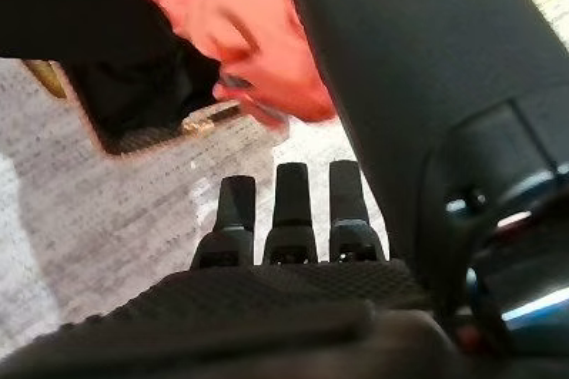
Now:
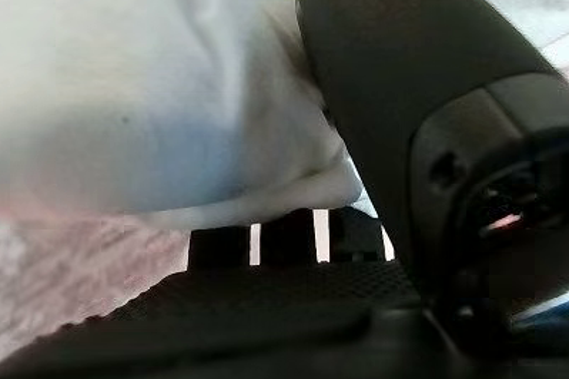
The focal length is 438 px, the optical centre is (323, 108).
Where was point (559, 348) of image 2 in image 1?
on the gripper
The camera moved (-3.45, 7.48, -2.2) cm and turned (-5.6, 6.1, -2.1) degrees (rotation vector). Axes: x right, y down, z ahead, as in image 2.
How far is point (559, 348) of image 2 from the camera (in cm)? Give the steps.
Same point in image 1: it moves with the camera, so can't triangulate
Estimated depth ≈ 5.2 cm
